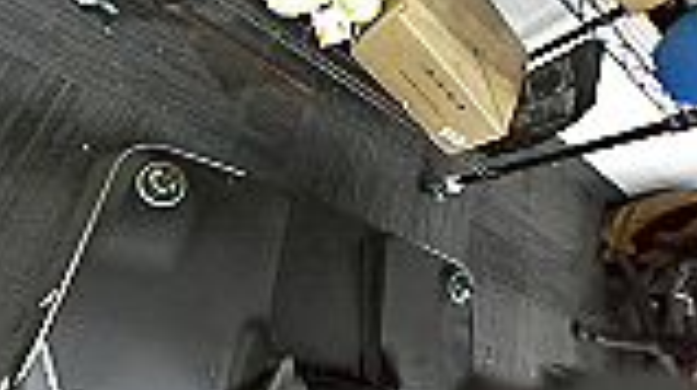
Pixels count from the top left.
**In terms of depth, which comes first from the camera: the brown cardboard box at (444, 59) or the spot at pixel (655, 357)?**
The brown cardboard box at (444, 59)

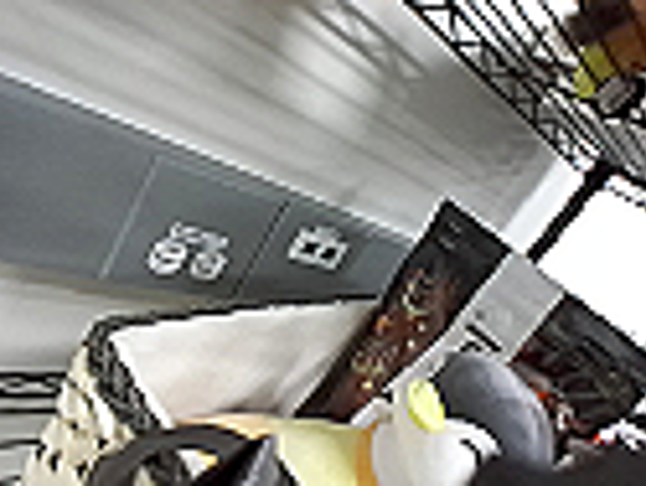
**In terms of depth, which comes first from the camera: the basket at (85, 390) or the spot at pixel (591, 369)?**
The basket at (85, 390)

